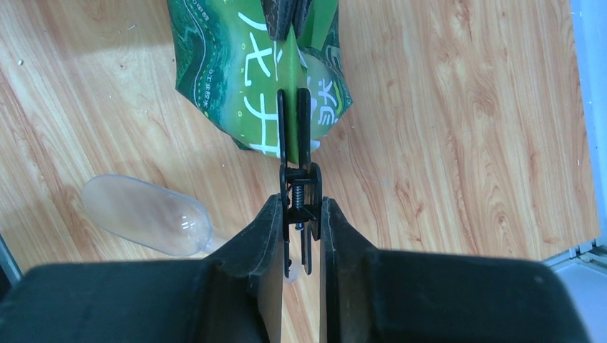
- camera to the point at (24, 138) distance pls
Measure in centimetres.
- 30.0 cm
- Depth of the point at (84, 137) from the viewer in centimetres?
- 31.0 cm
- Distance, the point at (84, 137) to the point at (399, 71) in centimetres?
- 35.0 cm
